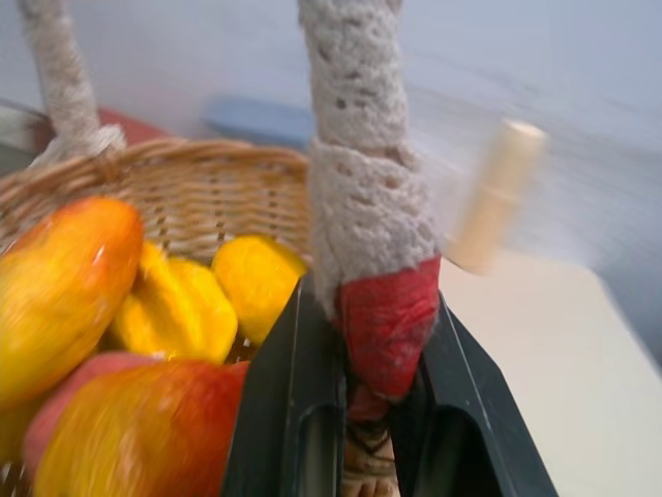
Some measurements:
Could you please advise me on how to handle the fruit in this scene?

Please handle the fruit gently, using a light grip so that it isn't bruised or dented.

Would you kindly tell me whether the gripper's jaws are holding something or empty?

The jaws are closed around the wrapped basket handle.

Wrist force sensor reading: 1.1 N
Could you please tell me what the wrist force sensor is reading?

It reads 1.1 N.

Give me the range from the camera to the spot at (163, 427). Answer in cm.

Roughly 11.2 centimetres.

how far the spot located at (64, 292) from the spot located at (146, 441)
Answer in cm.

Just about 7.8 centimetres.

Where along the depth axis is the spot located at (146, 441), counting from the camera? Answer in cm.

It's about 11.0 centimetres away.

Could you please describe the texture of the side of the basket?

It has a woven, wicker-like texture.

